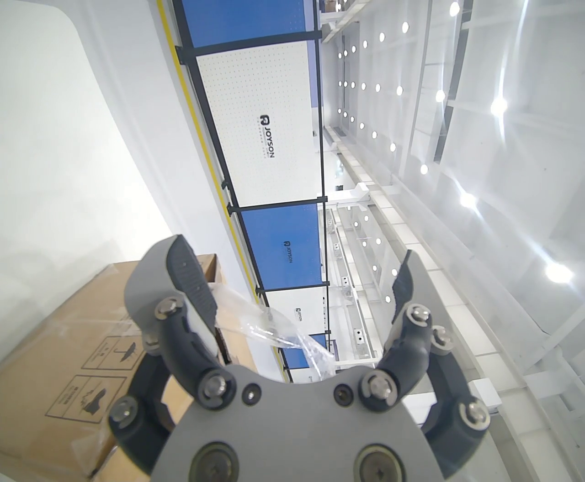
Between the box at (x=68, y=347) and the surface at (x=143, y=453), the one closer to the camera is the surface at (x=143, y=453).
Compared with the surface at (x=410, y=424), the surface at (x=274, y=215) is farther from the lens by 2586 millimetres.
In this photo, of the surface at (x=86, y=142) and the surface at (x=320, y=308), the one closer to the camera is the surface at (x=86, y=142).
Going straight from the box at (x=68, y=347) to the surface at (x=211, y=65) covers 2268 millimetres.
The z-distance from the camera to the surface at (x=211, y=65) is 1745 millimetres.
Looking through the camera, the surface at (x=188, y=146) is about 1743 millimetres away.
